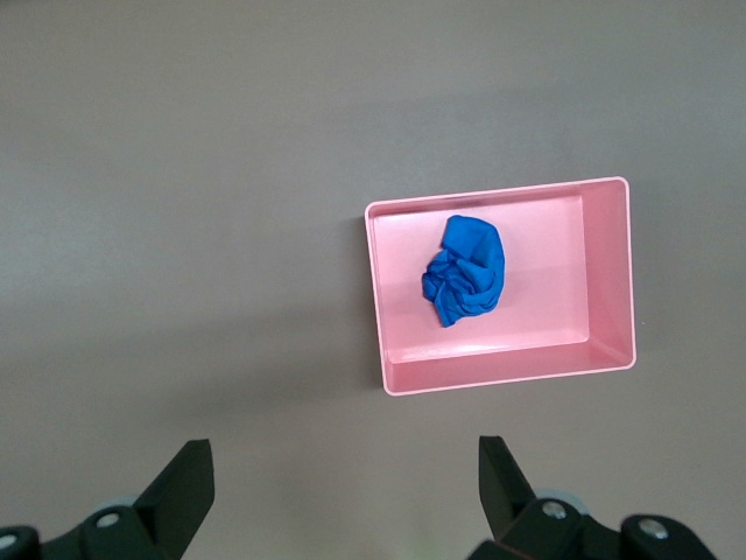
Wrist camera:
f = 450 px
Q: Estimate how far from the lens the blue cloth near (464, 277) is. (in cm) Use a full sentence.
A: The distance between the lens and the blue cloth near (464, 277) is 59.8 cm.
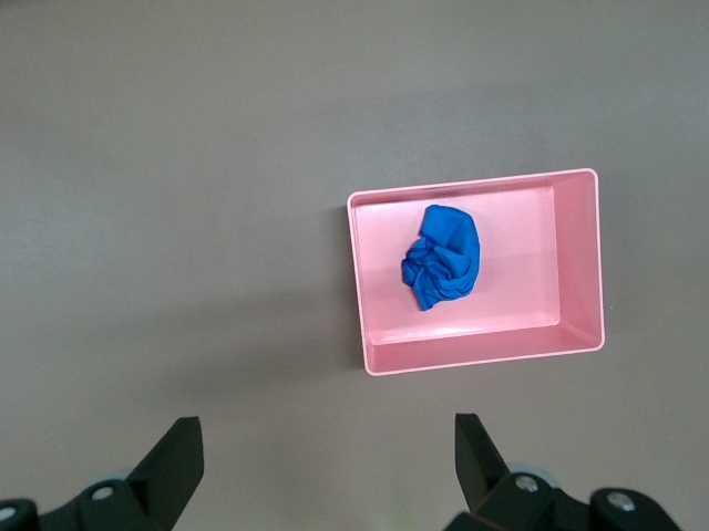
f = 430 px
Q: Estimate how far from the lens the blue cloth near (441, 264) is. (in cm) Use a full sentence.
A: The distance between the lens and the blue cloth near (441, 264) is 59.7 cm.
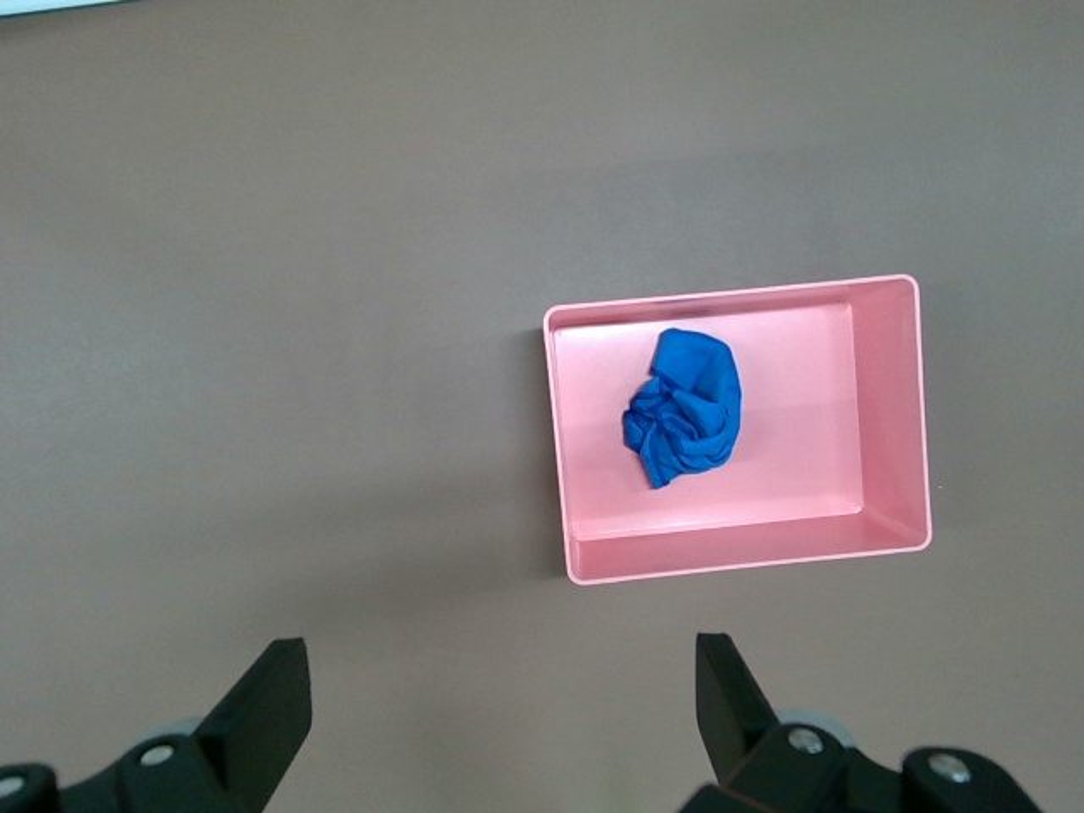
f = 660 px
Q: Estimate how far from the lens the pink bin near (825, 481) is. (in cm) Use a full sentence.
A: The distance between the lens and the pink bin near (825, 481) is 65.7 cm.
